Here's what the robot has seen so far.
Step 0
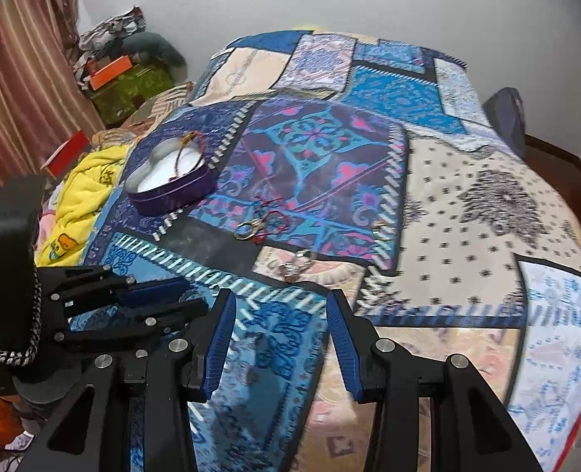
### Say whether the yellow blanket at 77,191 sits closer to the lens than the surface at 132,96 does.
yes

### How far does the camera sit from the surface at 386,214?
225 millimeters

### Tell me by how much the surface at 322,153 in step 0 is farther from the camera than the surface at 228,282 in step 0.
56 millimeters

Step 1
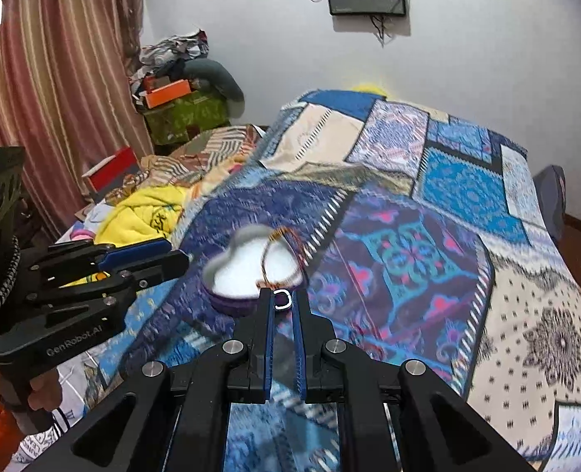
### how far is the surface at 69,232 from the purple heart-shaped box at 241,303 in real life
952 millimeters

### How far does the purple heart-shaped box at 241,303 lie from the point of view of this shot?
220 millimeters

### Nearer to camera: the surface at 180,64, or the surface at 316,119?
the surface at 316,119

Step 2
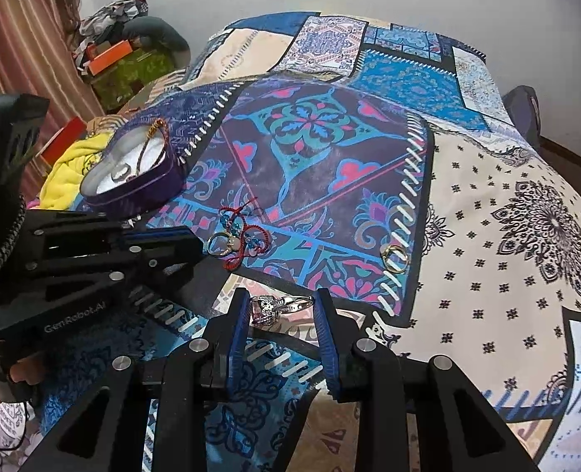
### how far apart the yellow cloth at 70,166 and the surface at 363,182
571 millimeters

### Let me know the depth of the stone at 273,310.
139 millimeters

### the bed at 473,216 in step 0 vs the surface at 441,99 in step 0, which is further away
the surface at 441,99 in step 0

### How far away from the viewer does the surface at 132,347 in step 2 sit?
125 millimeters

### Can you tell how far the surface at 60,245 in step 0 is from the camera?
363 millimeters

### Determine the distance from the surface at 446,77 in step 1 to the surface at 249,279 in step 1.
1379 millimeters

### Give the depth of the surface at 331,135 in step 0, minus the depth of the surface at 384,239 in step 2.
100 millimeters

